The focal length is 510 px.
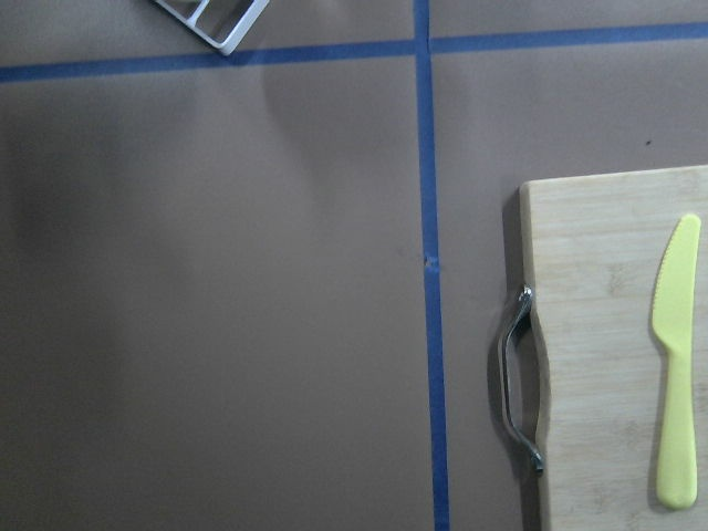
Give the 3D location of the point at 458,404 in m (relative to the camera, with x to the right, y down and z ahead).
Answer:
(0.066, 0.086, 0.327)

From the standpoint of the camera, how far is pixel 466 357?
1.070 ft

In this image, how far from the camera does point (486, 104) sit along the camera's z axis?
0.321 meters

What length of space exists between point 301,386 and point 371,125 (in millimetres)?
172

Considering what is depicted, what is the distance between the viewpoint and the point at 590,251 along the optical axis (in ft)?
1.009

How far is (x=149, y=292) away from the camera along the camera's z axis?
33.2 centimetres

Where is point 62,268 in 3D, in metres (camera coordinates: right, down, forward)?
(-0.189, 0.000, 0.333)

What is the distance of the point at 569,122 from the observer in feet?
1.049

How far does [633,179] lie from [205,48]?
0.275 m

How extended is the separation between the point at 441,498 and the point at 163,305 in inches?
8.56

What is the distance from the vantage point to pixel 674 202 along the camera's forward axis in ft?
0.999

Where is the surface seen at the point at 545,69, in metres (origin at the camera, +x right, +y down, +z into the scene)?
(0.119, -0.124, 0.319)

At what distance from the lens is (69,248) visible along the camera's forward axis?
333mm

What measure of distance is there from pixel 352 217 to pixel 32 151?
0.694 ft

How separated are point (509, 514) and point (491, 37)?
11.88 inches

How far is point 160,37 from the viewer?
32.7 centimetres

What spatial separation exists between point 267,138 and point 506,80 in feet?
0.505

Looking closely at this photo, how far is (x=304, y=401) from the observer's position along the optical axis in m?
0.331
